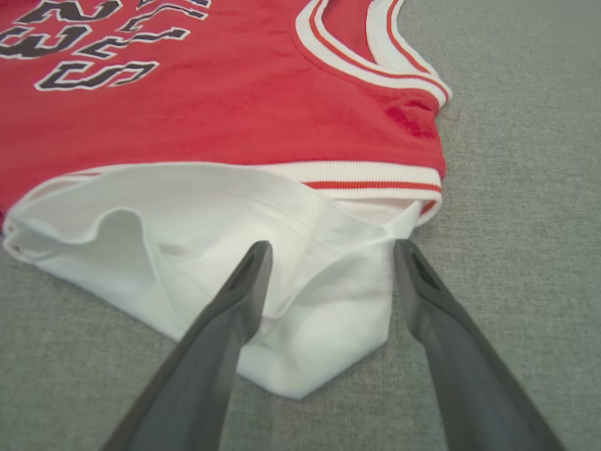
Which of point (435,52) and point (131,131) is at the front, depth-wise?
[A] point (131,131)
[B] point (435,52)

[A]

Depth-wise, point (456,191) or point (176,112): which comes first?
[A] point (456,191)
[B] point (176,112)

[A]

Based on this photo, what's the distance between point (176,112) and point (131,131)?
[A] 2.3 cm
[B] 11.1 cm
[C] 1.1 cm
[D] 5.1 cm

[A]

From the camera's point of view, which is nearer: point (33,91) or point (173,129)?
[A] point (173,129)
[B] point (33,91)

[A]

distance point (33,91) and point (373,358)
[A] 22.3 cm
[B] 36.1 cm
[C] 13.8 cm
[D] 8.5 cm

[A]

